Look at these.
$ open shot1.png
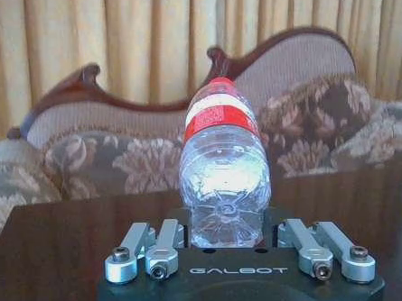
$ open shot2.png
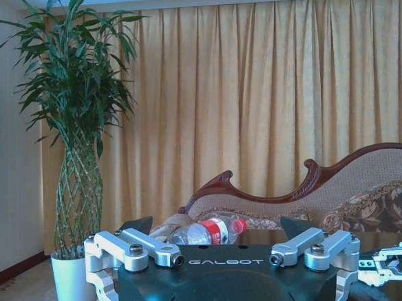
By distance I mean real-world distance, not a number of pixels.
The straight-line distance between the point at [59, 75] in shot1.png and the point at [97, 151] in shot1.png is 0.89 m.
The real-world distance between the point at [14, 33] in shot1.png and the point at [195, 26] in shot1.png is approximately 0.97 m.
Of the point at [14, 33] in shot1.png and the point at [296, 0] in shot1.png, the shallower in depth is the point at [14, 33] in shot1.png.
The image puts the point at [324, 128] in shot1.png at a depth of 1.55 m.
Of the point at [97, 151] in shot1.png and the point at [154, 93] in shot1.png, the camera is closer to the point at [97, 151] in shot1.png.
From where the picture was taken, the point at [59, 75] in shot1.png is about 1.96 m away.
